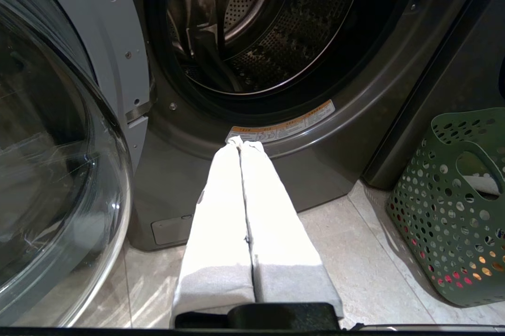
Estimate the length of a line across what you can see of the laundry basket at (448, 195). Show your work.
True size ≈ 43.6 cm
Edges: (448, 113), (448, 300)
Size in the image = 300 − 113 = 187 px
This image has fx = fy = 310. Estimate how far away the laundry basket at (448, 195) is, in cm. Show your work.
Distance from the camera = focal length × true size / size in the image = 310 × 43.6 / 187 = 72.3 cm
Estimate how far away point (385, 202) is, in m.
0.91
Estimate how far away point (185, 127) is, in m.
0.52
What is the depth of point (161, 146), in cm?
53.4
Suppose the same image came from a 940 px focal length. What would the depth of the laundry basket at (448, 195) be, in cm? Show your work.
Distance from the camera = focal length × true size / size in the image = 940 × 43.6 / 187 = 219.2 cm
